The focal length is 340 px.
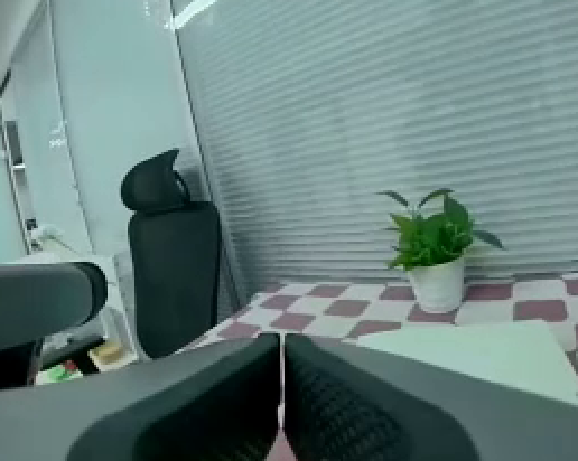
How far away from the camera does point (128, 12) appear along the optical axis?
3.390 feet

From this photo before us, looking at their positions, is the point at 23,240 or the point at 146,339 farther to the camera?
the point at 23,240

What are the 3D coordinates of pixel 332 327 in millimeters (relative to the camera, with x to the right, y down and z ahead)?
(82, 184, 638)

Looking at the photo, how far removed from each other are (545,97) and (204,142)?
0.89 m

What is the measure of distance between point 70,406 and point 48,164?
2384 mm

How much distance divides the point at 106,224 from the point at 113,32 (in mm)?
894

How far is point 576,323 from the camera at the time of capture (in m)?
0.42

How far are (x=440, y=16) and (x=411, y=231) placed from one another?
1.386 ft

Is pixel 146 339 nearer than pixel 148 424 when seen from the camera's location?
No

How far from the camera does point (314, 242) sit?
34.85 inches

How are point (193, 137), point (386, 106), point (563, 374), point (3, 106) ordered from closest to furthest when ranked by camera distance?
point (563, 374) → point (386, 106) → point (193, 137) → point (3, 106)

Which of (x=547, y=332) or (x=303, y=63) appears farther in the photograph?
(x=303, y=63)

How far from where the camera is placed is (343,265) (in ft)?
2.80

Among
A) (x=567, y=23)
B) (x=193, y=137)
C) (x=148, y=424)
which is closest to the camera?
(x=148, y=424)

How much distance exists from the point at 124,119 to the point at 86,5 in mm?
667

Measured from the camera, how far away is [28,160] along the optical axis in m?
2.16

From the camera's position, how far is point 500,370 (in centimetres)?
32.6

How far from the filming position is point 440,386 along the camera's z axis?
7.8 cm

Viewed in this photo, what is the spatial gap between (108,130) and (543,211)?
151.3cm

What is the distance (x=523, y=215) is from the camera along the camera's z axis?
587mm

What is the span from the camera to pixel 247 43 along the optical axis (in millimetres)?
802

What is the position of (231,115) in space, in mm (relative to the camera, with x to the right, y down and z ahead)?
(-162, -323, 906)

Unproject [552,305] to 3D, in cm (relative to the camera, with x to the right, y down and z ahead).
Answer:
(42.7, 13.8, 48.3)
